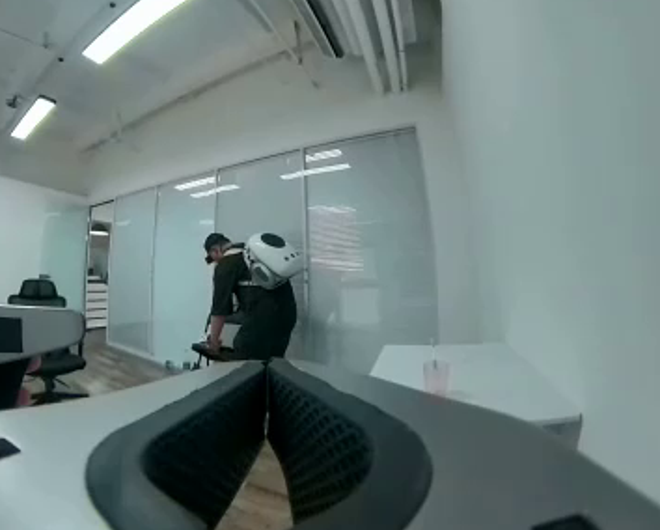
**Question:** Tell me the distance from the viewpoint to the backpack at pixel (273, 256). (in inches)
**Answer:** Its depth is about 72.5 inches.

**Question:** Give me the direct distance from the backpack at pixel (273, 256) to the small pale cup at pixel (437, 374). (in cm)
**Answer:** 128.6 centimetres or so.

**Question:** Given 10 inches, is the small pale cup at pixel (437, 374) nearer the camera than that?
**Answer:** No.

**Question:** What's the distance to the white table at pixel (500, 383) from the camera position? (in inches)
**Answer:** It's about 35.4 inches away.

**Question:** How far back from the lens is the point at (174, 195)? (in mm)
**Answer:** Close to 3086 millimetres.

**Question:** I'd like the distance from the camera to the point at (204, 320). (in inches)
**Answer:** Estimated at 113.9 inches.

